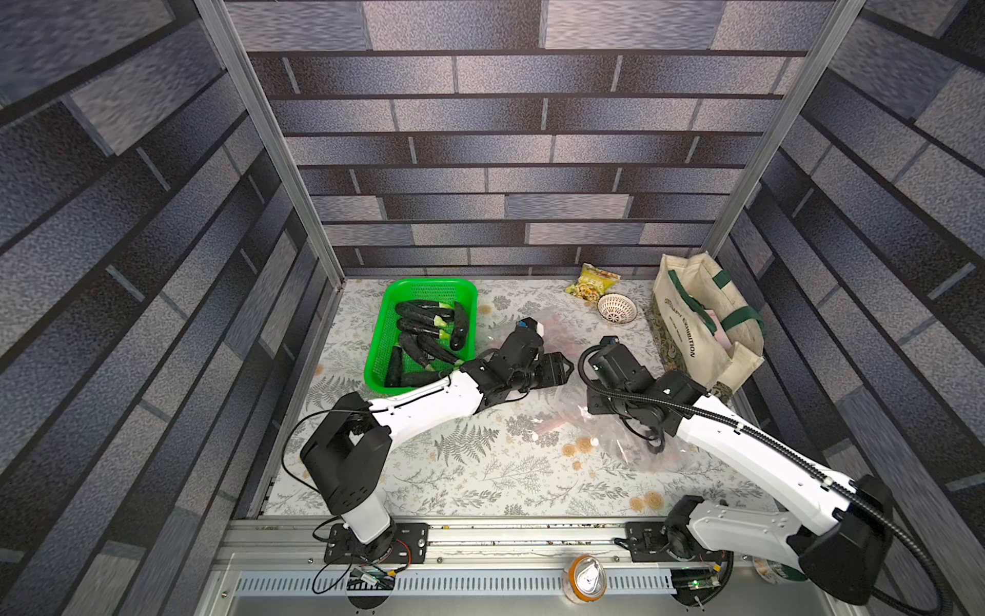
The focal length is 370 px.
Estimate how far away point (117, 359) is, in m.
0.54
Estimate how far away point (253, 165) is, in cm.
84.6
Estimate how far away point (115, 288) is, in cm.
53.2
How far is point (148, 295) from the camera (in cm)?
58.3
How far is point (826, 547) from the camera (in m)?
0.41
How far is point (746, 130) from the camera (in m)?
0.91
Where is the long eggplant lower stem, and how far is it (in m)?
(414, 327), 1.056 m
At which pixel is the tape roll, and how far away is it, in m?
(586, 576), 0.624 m
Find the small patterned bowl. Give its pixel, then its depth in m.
(615, 307), 1.133 m
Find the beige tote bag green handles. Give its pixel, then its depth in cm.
(715, 332), 82.5 cm
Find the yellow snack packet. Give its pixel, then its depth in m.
(592, 283), 1.162 m
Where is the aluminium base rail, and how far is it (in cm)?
(550, 569), 74.9 cm
